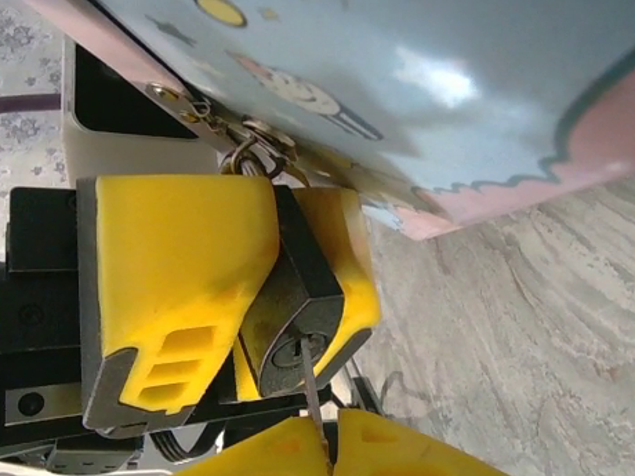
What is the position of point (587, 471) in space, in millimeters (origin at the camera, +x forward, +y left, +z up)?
(182, -92, -80)

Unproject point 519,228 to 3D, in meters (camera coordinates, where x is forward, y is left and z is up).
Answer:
(0.228, -0.086, 0.004)

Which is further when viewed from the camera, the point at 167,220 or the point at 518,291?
the point at 518,291

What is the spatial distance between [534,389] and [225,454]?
0.579ft

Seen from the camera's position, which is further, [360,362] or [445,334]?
[360,362]

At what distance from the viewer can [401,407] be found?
0.42m

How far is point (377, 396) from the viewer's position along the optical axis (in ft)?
1.66

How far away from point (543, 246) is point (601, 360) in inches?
2.01

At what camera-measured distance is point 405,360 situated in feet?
1.33

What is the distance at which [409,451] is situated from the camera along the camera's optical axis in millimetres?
75

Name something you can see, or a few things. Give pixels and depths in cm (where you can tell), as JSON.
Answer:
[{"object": "tin", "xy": [474, 28]}, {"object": "padlock", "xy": [296, 319], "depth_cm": 10.9}]

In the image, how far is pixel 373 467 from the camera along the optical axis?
7.1cm

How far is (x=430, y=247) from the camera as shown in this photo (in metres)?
0.35

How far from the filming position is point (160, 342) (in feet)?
0.35

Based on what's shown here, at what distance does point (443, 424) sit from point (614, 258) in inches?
7.52

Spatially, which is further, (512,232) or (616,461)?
(512,232)

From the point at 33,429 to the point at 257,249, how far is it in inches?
3.31

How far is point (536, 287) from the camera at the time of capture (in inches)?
8.45
